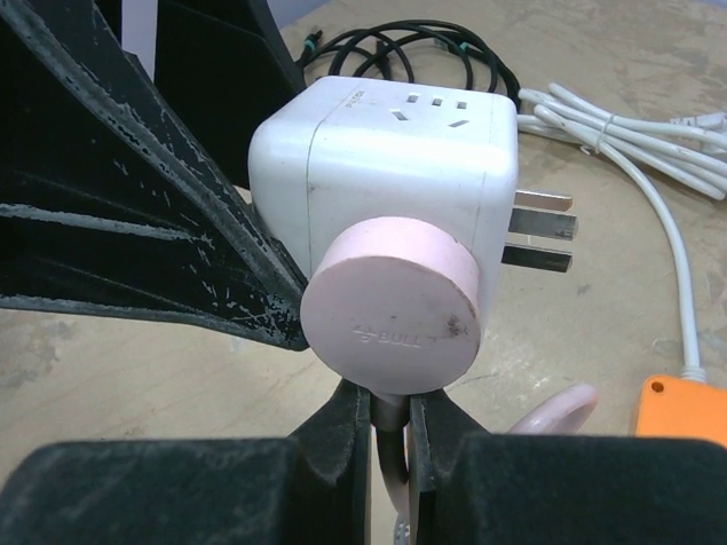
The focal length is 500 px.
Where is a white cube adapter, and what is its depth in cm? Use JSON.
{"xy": [377, 149], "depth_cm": 10.3}
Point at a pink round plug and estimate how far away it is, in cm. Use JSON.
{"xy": [390, 321], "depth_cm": 9.8}
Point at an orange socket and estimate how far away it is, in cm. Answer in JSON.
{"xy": [687, 410], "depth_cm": 23.8}
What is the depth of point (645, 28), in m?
0.46
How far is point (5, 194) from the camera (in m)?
0.10
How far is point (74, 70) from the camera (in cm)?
8.1
